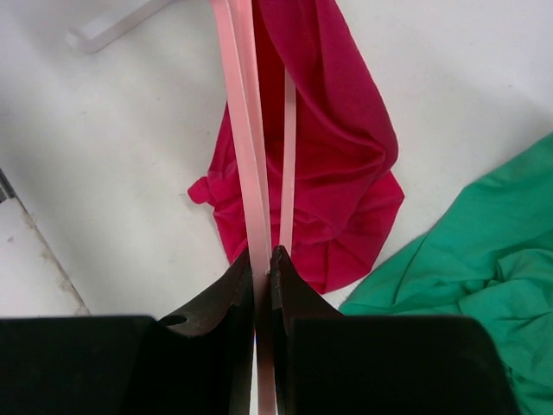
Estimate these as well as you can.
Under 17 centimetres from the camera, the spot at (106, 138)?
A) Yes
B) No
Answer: B) No
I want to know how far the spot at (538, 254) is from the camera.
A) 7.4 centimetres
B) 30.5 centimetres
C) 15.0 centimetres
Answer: B) 30.5 centimetres
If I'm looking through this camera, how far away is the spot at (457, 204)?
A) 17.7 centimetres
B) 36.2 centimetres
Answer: B) 36.2 centimetres
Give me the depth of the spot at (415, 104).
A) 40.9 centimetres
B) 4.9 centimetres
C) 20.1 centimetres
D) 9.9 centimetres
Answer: A) 40.9 centimetres
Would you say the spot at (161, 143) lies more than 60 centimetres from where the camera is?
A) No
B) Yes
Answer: A) No
